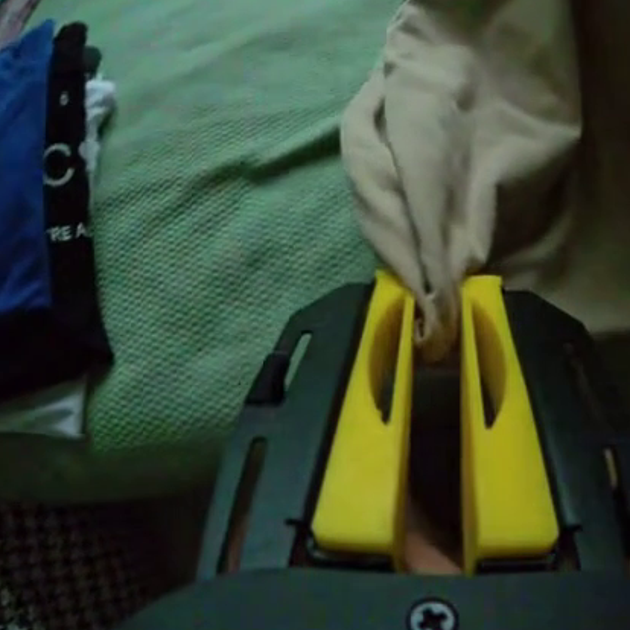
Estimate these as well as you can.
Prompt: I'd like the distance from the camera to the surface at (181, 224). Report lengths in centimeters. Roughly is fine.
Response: 50 cm.

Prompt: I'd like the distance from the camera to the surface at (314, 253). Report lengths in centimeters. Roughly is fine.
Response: 46 cm.

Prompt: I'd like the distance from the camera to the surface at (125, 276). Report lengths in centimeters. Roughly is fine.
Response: 52 cm.

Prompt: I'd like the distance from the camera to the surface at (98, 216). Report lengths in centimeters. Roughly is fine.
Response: 54 cm.

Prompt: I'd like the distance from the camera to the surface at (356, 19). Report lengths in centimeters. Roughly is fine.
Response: 56 cm.

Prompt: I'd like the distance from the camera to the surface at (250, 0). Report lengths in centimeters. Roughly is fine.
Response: 63 cm.

